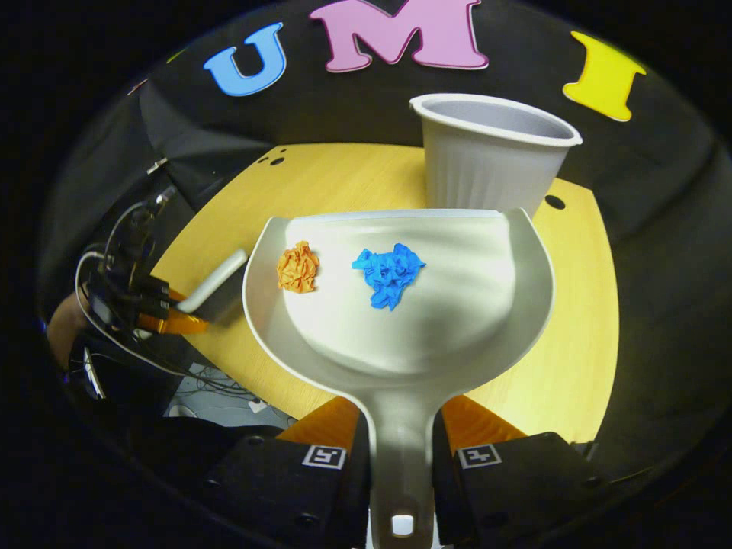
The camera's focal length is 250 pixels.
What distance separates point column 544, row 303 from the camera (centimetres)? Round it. 11 centimetres
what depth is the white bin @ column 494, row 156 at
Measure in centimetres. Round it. 19 centimetres
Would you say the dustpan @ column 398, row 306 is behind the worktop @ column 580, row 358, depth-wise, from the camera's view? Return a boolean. false
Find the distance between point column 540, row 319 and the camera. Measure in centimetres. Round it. 11 centimetres
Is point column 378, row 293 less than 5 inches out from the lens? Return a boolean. false
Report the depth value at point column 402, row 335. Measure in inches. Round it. 6 inches
